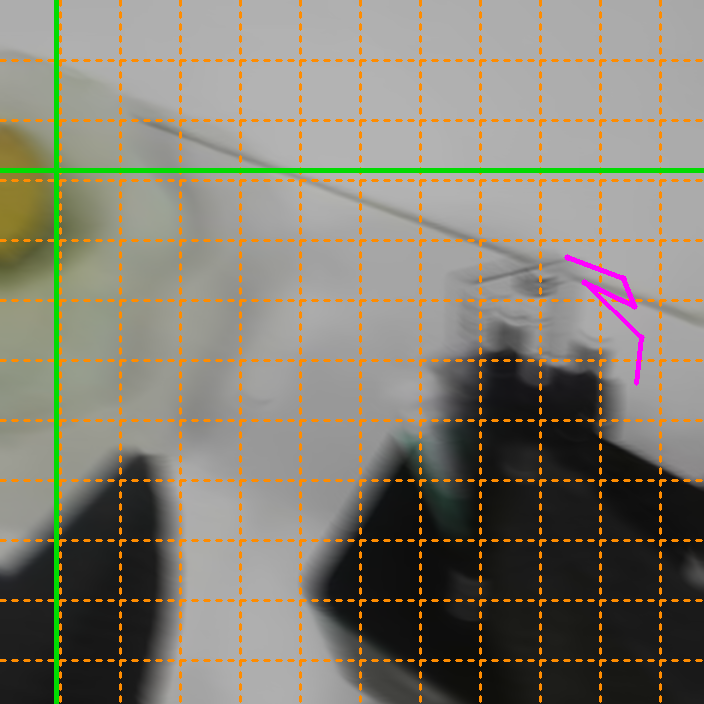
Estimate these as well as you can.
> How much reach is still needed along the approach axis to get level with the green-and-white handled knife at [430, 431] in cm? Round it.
Roughly 8 cm.
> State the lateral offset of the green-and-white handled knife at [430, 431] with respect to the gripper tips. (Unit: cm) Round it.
3 cm right.
